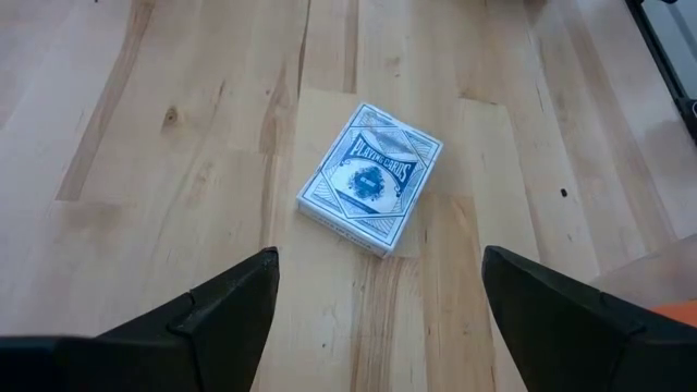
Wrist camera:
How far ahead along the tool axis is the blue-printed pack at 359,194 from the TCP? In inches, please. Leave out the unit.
4.3
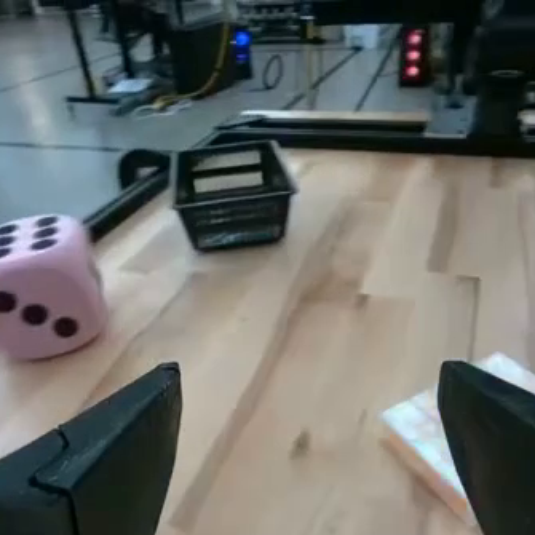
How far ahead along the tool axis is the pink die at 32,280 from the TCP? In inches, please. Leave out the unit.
8.7
